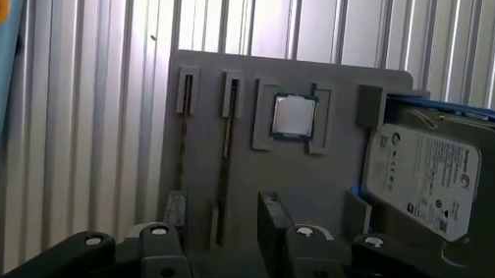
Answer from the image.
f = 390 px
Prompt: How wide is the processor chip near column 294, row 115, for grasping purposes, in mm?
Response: 34

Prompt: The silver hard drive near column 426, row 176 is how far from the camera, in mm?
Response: 250

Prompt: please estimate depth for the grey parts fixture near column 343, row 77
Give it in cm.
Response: 32.4

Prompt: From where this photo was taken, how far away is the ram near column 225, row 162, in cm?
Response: 32.4

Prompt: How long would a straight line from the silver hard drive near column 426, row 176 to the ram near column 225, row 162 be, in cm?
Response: 14.5

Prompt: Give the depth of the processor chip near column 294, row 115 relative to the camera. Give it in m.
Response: 0.314

